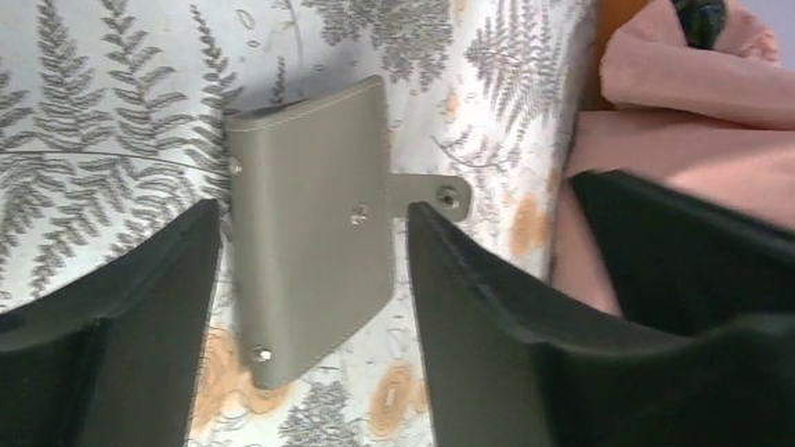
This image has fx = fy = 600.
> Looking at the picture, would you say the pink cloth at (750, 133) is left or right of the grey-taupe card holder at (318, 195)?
right
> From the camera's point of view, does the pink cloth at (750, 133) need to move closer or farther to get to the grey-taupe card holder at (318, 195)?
closer
